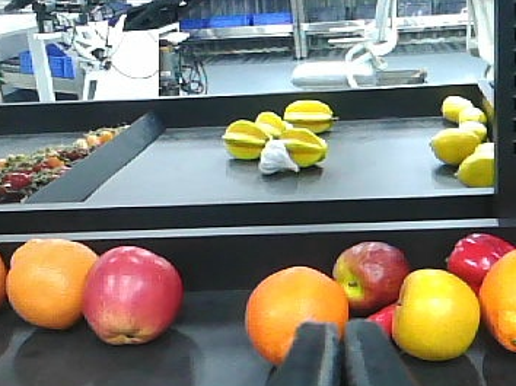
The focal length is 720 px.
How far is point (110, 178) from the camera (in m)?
1.272
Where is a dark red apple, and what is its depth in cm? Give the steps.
Location: (131, 296)
Opposite edges: (83, 295), (182, 295)
Apparent size = 182 - 83 = 99 px
Real size ≈ 9.3 cm
Depth = focal length × real size / apparent size = 720 × 9.3 / 99 = 67.6 cm
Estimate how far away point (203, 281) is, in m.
0.827
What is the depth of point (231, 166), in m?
1.297
